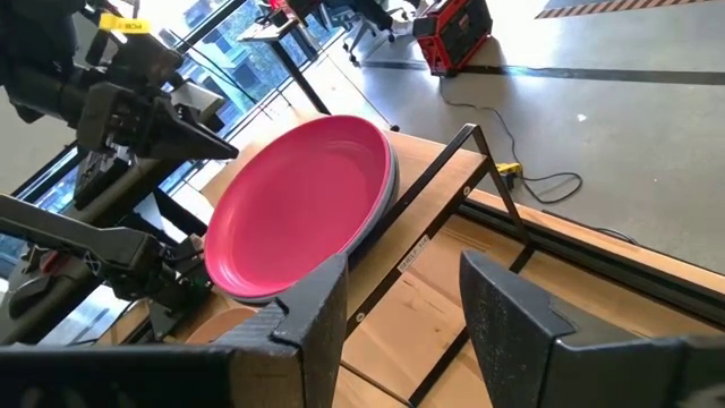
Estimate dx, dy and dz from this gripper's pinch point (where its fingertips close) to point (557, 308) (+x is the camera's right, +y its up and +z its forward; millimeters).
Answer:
(26, -2, -39)

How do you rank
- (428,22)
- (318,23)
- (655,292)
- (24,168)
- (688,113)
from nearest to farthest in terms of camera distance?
(655,292) < (688,113) < (428,22) < (24,168) < (318,23)

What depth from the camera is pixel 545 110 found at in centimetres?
179.1

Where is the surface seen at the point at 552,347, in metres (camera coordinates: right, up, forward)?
(0.030, -0.024, 0.060)

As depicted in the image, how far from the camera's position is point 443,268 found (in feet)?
1.428

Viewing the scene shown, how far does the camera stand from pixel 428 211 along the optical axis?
0.957 ft

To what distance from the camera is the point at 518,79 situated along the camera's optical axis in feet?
6.756

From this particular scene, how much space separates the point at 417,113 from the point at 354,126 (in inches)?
82.53

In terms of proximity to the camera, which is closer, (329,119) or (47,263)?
(329,119)

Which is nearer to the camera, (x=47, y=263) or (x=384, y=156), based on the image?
(x=384, y=156)

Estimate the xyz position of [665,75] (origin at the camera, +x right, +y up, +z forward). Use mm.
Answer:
(1275, 559, 1561)

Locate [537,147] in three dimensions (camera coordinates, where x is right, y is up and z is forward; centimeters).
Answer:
(76.7, 26.1, 166.5)

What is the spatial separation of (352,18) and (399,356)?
3.546 m

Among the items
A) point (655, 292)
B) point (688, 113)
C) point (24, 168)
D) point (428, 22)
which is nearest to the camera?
point (655, 292)

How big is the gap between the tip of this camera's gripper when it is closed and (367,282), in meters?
0.173

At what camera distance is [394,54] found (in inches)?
123.37

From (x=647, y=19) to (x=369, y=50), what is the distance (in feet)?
7.299

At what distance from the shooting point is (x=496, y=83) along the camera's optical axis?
2.135 metres

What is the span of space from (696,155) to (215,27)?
316.3 cm

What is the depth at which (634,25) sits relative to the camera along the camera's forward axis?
6.105 ft

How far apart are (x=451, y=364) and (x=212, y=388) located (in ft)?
1.194

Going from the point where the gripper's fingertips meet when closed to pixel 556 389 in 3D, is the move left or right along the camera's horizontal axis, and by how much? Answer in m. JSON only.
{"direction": "right", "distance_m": 0.020}

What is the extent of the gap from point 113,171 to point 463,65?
2170mm

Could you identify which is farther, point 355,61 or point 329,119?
point 355,61

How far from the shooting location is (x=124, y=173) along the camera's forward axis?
34.03 inches

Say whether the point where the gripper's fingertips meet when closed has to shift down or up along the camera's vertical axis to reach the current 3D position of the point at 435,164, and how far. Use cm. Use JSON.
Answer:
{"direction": "up", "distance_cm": 4.9}

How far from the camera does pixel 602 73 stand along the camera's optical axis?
5.775 ft
